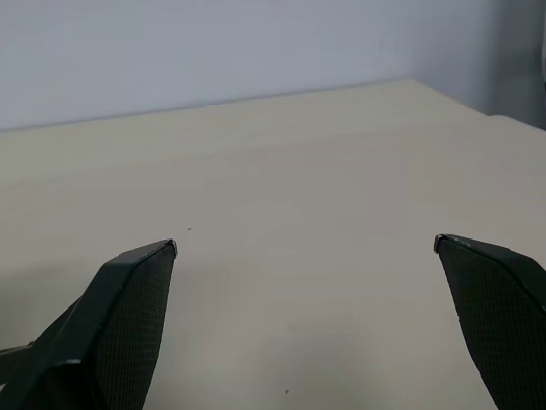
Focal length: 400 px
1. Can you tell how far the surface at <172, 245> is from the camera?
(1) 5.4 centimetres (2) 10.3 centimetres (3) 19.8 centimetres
(2) 10.3 centimetres
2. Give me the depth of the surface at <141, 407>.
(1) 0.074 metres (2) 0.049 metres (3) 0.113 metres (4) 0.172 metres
(1) 0.074 metres
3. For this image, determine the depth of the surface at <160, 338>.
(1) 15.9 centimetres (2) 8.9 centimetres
(2) 8.9 centimetres
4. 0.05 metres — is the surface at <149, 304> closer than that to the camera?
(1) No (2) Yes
(1) No
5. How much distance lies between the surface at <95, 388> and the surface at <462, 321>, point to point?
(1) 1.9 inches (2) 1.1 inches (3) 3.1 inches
(3) 3.1 inches
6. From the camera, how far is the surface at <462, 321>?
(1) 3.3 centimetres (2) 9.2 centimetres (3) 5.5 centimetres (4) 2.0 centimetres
(2) 9.2 centimetres
